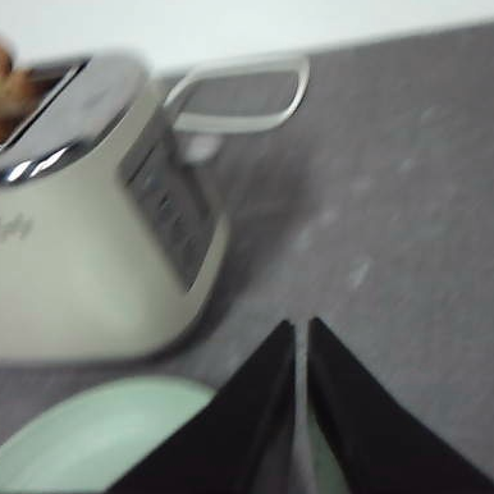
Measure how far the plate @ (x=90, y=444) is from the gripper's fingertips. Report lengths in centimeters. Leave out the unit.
30
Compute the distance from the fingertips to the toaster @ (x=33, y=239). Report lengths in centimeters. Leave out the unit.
25
